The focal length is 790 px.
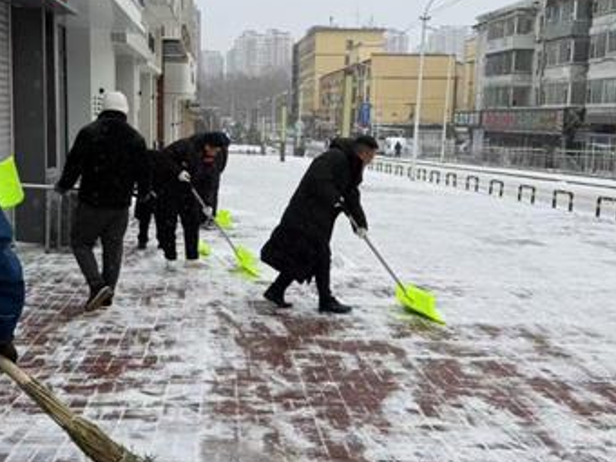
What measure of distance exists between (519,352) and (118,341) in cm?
305

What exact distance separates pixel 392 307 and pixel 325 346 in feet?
5.19

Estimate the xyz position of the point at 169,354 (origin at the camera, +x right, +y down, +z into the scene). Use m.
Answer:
(-0.99, 0.88, 5.59)

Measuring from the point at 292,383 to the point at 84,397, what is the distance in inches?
52.2

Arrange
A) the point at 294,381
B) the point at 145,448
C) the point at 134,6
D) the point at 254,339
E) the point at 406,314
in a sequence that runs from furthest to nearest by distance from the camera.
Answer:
the point at 134,6 → the point at 406,314 → the point at 254,339 → the point at 294,381 → the point at 145,448

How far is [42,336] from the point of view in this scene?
586 centimetres

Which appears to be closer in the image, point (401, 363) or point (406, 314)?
point (401, 363)

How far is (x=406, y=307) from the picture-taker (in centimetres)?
729

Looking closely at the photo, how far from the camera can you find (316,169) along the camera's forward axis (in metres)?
6.77

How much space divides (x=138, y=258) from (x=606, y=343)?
17.4 feet

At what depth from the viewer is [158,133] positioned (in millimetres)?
29752

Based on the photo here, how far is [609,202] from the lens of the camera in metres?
23.1

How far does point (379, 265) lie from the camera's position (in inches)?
375

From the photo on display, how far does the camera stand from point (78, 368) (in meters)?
5.18

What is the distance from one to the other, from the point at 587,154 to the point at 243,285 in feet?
113

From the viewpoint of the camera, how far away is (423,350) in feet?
20.0

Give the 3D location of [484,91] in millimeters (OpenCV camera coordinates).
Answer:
(12271, -9788, 56528)

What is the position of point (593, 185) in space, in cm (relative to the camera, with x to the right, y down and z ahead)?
(1090, -176, 3151)

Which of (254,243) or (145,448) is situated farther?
(254,243)

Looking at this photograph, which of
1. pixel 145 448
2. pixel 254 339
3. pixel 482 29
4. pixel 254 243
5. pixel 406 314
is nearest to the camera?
pixel 145 448

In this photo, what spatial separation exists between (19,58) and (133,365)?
5.74 metres

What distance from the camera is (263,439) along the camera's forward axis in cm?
422

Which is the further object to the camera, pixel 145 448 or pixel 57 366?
pixel 57 366
